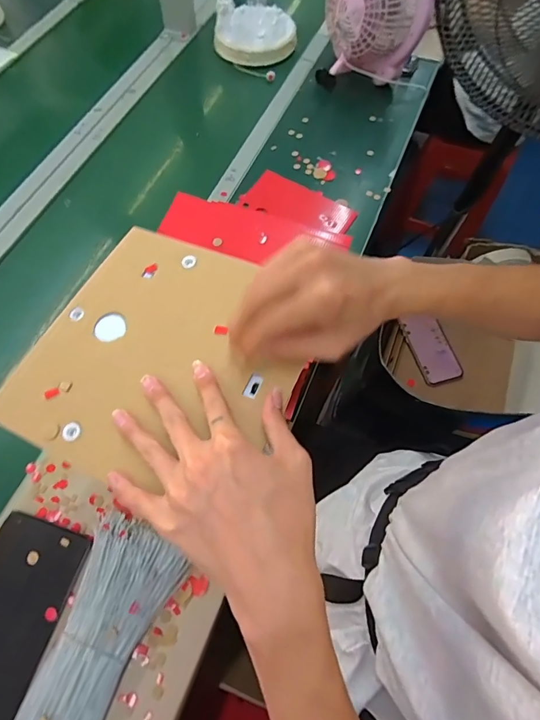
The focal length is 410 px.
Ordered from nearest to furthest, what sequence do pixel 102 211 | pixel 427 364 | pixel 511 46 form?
1. pixel 511 46
2. pixel 427 364
3. pixel 102 211

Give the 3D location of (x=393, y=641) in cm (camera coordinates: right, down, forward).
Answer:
(9.4, 21.6, 32.5)

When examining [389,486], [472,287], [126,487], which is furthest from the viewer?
[389,486]

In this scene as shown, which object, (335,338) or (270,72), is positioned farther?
(270,72)

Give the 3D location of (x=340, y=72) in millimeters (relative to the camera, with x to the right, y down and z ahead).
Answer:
(170, -701, 995)

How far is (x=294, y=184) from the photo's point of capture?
2.899ft

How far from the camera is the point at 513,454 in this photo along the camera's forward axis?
0.989ft

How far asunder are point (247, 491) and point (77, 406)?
0.167 metres

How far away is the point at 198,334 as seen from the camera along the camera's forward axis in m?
0.344

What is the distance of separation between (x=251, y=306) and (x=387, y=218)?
1.794 m

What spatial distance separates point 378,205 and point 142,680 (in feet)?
2.923

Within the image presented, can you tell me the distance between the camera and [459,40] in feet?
1.836

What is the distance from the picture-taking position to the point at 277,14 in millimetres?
1011

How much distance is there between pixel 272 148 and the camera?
3.044ft

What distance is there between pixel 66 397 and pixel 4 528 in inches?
14.97

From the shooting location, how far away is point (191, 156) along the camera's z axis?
1.036 metres

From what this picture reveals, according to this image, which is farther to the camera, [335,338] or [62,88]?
[62,88]

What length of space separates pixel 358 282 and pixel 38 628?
58.9cm

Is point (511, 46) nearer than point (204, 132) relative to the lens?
Yes

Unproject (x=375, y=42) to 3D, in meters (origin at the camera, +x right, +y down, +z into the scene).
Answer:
(0.231, -0.705, 0.910)

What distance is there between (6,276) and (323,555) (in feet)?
2.558

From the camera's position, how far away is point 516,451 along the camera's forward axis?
11.81 inches

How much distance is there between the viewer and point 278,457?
0.262 meters
